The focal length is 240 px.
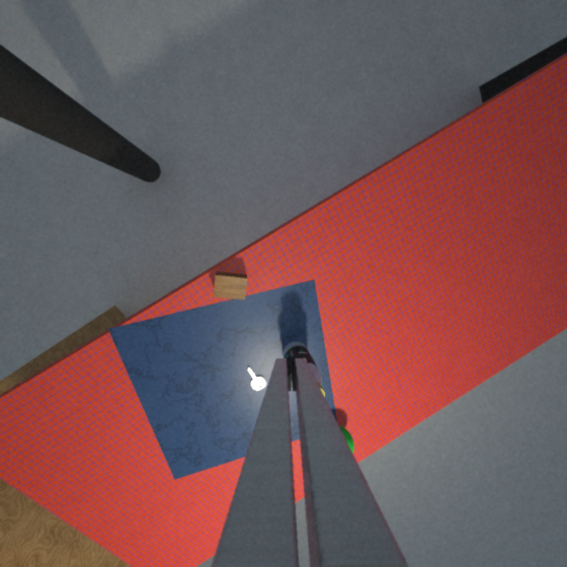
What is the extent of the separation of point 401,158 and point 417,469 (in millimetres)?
2044

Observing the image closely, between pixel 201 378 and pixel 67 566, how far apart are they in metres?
0.480

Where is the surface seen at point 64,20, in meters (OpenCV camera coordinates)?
(-0.708, -0.849, 0.764)

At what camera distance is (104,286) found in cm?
97.7

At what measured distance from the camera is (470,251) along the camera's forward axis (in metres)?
0.435

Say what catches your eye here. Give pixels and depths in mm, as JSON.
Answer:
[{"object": "block", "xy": [230, 286], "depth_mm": 344}, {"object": "key", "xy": [256, 381], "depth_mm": 416}]

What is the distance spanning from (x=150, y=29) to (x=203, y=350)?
111.0cm

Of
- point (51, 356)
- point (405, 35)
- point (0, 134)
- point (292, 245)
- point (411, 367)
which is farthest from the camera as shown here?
point (405, 35)

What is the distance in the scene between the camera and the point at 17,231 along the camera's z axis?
878 millimetres

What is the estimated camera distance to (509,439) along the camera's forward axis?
1.709 metres

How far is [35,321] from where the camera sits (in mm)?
963

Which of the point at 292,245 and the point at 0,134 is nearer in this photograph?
the point at 292,245

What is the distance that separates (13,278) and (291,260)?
3.876ft

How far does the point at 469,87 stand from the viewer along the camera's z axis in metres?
1.047

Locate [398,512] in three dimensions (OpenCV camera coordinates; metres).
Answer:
(0.817, 1.631, 1.683)

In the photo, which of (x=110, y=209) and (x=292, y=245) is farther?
(x=110, y=209)

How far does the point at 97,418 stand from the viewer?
1.261ft

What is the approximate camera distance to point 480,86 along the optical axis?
1.048 meters
